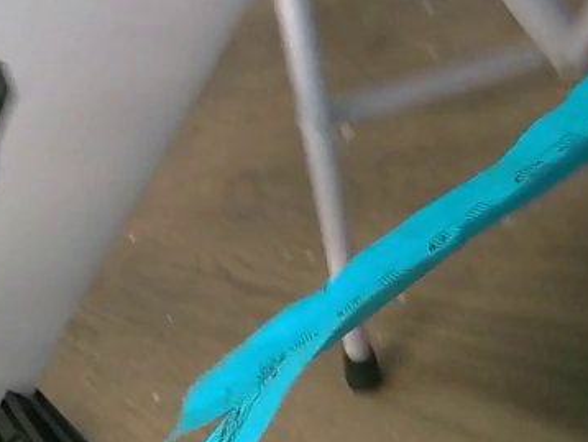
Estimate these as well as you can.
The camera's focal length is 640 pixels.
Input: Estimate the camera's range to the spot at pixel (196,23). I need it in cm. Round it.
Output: 91 centimetres
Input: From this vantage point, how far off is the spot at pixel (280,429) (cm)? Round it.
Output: 40 centimetres
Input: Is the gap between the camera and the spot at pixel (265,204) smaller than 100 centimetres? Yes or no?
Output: yes
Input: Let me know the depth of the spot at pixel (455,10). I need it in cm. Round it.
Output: 52 centimetres
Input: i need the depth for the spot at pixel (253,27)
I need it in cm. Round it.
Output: 82 centimetres
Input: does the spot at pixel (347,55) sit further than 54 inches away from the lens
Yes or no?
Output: no
